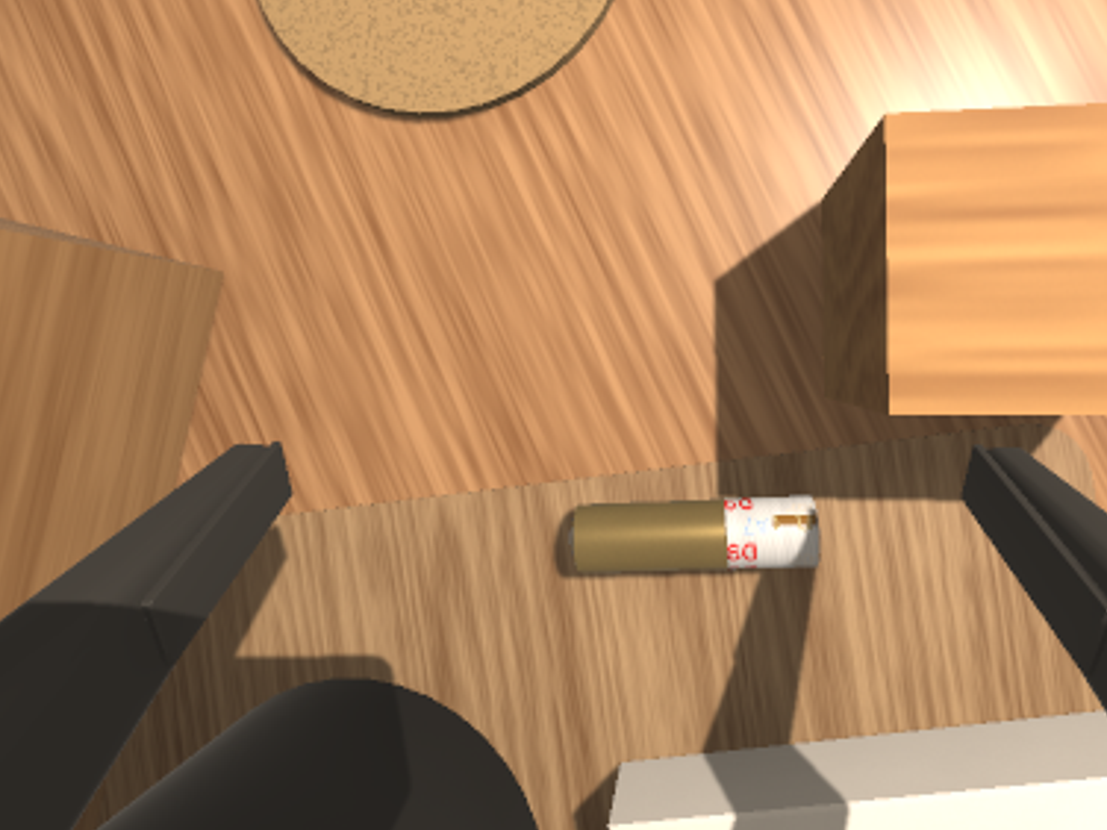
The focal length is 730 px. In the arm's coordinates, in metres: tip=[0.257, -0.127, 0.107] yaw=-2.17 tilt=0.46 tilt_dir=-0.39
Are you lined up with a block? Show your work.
Block: pixel (1061, 260)
Going straight down, the gripper lands at: (651, 431)
Offset right in the image ≈ 0.060 m
Offset up in the image ≈ 0.030 m
Image right, in the arm's axes = (cos(yaw), sin(yaw)) = (cos(-2.17), sin(-2.17)) = (-0.564, -0.826)
Image up, in the arm's axes = (-sin(yaw), cos(yaw)) = (0.826, -0.564)
Move = offset right × image right + offset up × image up = 0.060 × (-0.564, -0.826) + 0.030 × (0.826, -0.564) = (-0.009, -0.066) m
Goal = tip + move = (0.257, -0.127) + (-0.009, -0.066) = (0.248, -0.193) m
Length of the move = √((-0.009)² + (-0.066)²) = 0.067 m
Lined up (within 0.02 m)? 0.067 ≥ 0.02, so no
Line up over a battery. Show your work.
Battery: pixel (696, 534)
Going straight down, the gripper lands at: (651, 431)
Offset right in the image ≈ 0.010 m
Offset up in the image ≈ -0.018 m
Image right, in the arm's axes = (cos(yaw), sin(yaw)) = (cos(-2.17), sin(-2.17)) = (-0.564, -0.826)
Image up, in the arm's axes = (-sin(yaw), cos(yaw)) = (0.826, -0.564)
Move = offset right × image right + offset up × image up = 0.010 × (-0.564, -0.826) + (-0.018) × (0.826, -0.564) = (-0.021, 0.002) m
Goal = tip + move = (0.257, -0.127) + (-0.021, 0.002) = (0.236, -0.125) m
Length of the move = √((-0.021)² + 0.002²) = 0.021 m
Lined up before moving (within 0.02 m)? 0.021 ≥ 0.02, so no
